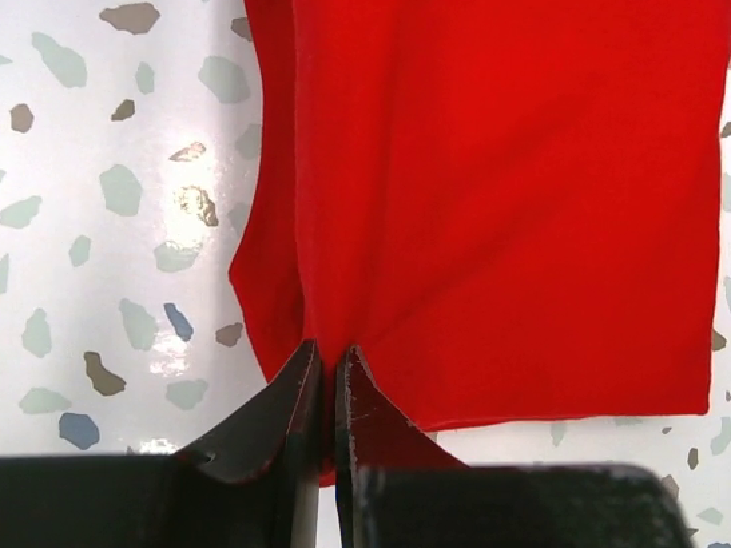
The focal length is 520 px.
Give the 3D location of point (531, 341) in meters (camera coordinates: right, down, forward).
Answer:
(0.068, 0.028, 0.215)

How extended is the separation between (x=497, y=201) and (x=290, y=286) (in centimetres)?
8.9

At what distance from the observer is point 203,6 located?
7.83 inches

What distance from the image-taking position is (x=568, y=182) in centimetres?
21.8

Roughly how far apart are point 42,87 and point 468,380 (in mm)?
196

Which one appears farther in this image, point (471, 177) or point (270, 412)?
point (471, 177)

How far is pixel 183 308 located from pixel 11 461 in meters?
0.172

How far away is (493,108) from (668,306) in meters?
0.117

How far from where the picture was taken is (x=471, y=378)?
209 mm

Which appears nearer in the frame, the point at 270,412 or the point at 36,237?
the point at 270,412

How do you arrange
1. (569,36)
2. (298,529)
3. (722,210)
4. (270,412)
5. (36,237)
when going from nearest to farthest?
(298,529) < (270,412) < (36,237) < (569,36) < (722,210)

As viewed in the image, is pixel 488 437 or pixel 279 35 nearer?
pixel 279 35

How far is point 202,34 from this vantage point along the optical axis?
0.199m

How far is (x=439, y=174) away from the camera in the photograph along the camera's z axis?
20.3 centimetres

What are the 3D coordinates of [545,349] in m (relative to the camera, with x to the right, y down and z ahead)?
(0.075, 0.031, 0.217)

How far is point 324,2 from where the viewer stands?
0.502 ft

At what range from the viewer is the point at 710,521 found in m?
0.255

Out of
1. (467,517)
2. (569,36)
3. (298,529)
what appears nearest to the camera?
(467,517)

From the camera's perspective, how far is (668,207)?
0.228 m

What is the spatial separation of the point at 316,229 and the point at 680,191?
175 mm

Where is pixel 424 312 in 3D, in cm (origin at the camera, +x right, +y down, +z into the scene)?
(2.3, 1.5, 20.4)

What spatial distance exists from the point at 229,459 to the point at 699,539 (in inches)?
10.91

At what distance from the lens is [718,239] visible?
23.6cm
